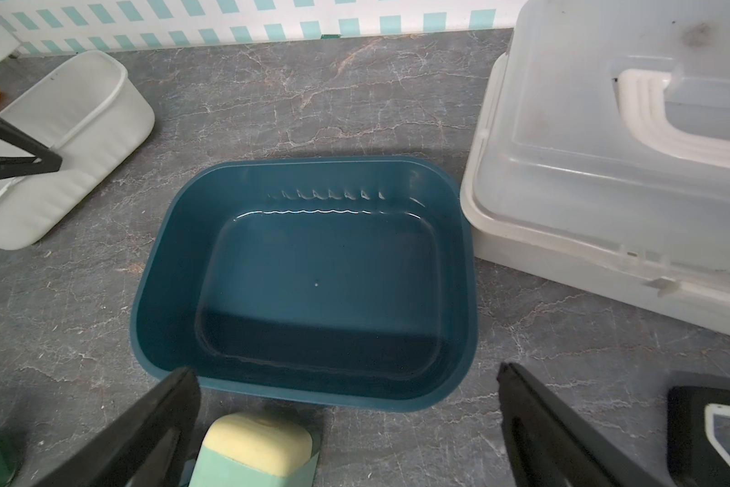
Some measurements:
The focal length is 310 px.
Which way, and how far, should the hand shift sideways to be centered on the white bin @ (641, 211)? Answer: right: 14.7 cm
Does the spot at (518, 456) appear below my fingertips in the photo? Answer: yes
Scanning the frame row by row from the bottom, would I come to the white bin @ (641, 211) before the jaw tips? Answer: no
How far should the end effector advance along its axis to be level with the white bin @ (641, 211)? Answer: ~7.6 cm
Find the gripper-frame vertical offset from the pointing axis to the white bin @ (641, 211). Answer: up: 2.2 cm
